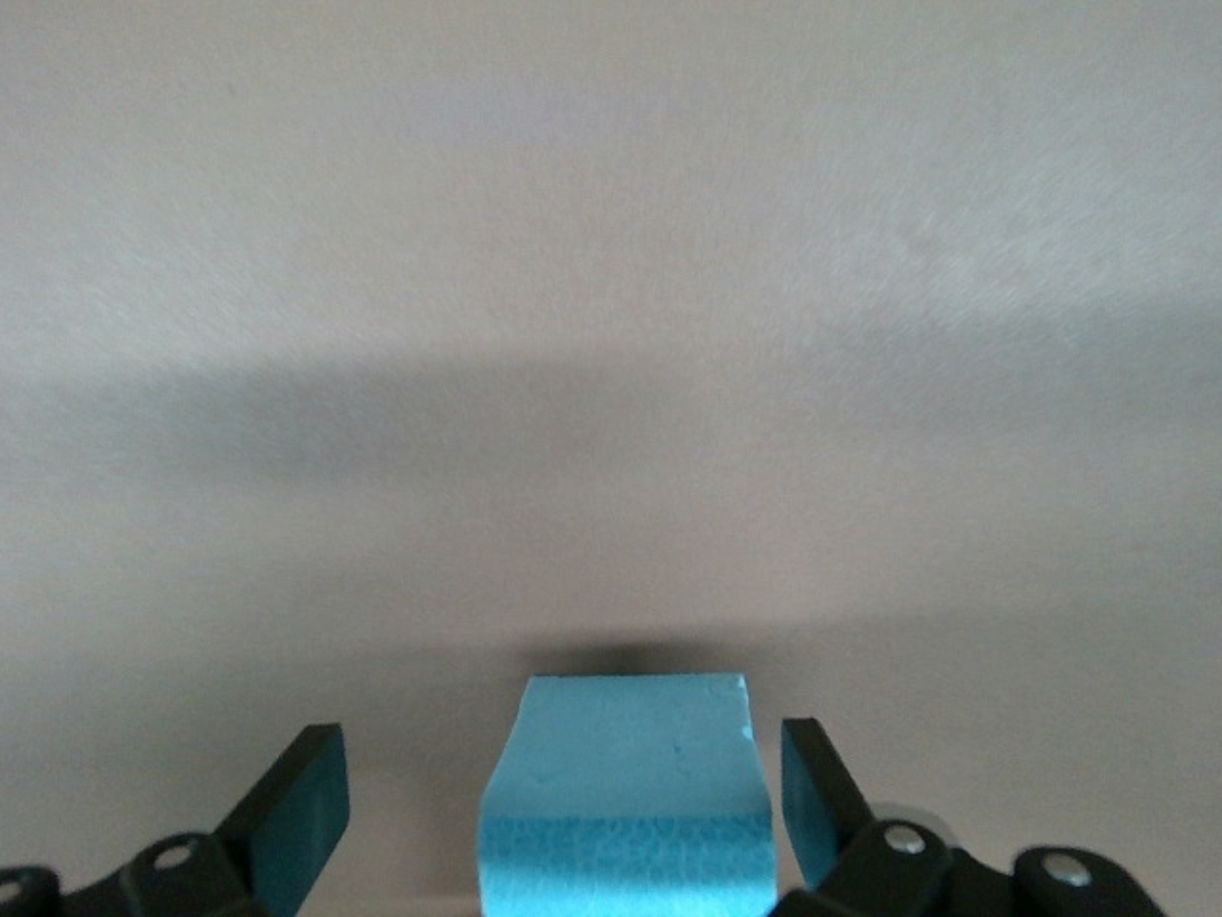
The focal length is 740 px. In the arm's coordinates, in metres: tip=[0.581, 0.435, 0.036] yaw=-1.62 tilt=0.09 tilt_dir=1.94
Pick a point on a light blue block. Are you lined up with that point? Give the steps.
Light blue block: at (629, 791)
Going straight down, the gripper lands at: (566, 730)
Offset right in the image ≈ 0.016 m
Offset up in the image ≈ 0.000 m
Image right, in the arm's axes = (cos(yaw), sin(yaw)) = (cos(-1.62), sin(-1.62)) = (-0.049, -0.999)
Image up, in the arm's axes = (-sin(yaw), cos(yaw)) = (0.999, -0.049)
Move = offset right * image right + offset up * image up = 0.016 * (-0.049, -0.999) + 0.000 * (0.999, -0.049) = (-0.001, -0.016) m
Goal = tip + move = (0.581, 0.435) + (-0.001, -0.016) = (0.580, 0.419) m
Distance to move = sqrt((-0.001)^2 + (-0.016)^2) = 0.016 m
Lined up (within 0.02 m)? 0.016 < 0.02, so yes
